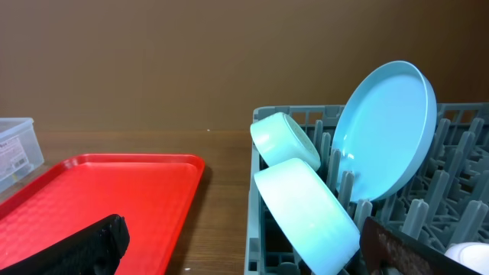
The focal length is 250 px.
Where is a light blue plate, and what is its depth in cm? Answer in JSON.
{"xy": [384, 133], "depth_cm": 33.0}
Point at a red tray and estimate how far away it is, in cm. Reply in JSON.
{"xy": [138, 186], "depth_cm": 42.8}
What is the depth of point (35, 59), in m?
0.59
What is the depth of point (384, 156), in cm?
31.6
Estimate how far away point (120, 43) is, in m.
0.56
